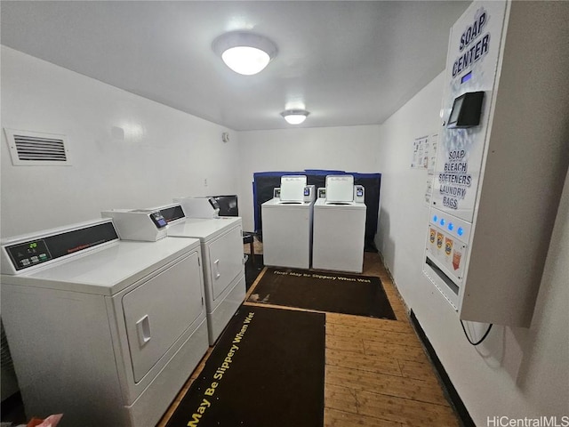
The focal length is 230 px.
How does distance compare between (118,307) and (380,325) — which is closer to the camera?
(118,307)

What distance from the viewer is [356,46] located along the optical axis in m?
1.30

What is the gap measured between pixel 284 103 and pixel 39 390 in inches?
112

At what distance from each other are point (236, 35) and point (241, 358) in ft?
6.80

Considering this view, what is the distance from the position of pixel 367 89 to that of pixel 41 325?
2728 mm

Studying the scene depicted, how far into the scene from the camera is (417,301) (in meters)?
1.97

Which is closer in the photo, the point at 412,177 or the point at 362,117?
the point at 412,177

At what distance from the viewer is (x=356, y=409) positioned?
132 centimetres

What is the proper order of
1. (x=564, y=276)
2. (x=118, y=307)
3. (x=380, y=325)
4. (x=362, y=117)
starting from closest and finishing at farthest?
(x=564, y=276)
(x=118, y=307)
(x=380, y=325)
(x=362, y=117)

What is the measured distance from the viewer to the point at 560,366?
2.45ft

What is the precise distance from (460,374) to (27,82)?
3.10 meters

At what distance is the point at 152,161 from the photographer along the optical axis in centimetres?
236

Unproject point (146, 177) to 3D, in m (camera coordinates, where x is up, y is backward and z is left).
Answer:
(0.36, -2.28, 1.38)

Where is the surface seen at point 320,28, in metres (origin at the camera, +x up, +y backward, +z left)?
(0.91, -1.12, -0.18)

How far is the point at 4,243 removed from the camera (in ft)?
3.44

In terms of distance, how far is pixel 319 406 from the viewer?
53.1 inches

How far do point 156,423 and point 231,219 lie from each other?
4.87 feet

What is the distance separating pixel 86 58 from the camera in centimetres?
143

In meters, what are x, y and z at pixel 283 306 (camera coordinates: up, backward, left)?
(-0.96, -2.34, 0.01)

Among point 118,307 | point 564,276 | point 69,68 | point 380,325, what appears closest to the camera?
point 564,276

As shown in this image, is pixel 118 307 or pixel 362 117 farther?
pixel 362 117

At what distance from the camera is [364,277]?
9.70 feet

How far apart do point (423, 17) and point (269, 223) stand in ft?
8.26
